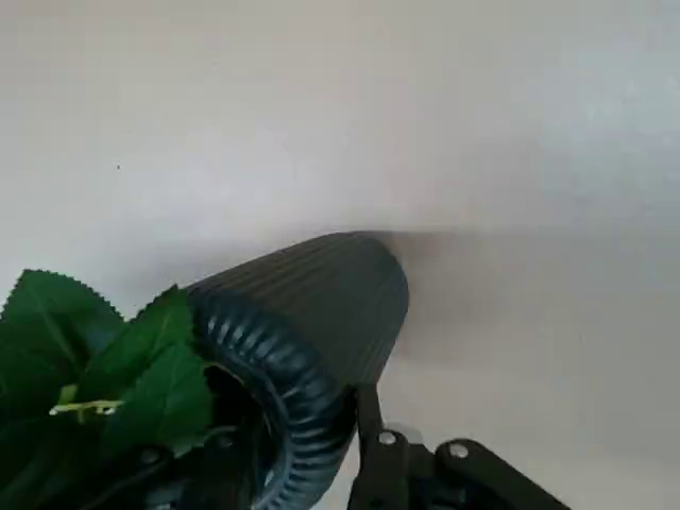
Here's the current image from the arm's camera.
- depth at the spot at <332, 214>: 32.2 cm.
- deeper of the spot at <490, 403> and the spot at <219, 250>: The spot at <219, 250>.
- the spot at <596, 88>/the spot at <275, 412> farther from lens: The spot at <596, 88>.
